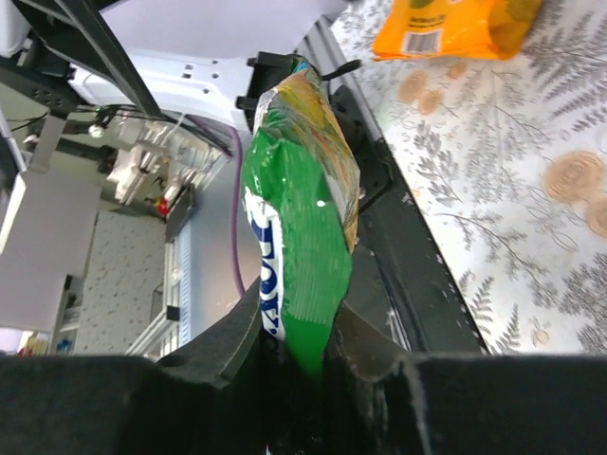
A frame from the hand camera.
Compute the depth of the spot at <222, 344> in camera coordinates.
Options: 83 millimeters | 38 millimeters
83 millimeters

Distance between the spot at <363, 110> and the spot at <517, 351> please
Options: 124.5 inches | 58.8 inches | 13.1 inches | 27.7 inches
13.1 inches

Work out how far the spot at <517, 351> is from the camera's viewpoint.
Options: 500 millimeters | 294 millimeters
294 millimeters

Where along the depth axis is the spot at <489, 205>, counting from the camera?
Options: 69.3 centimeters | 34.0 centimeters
34.0 centimeters

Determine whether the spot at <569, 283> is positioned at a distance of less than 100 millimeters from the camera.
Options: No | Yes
No

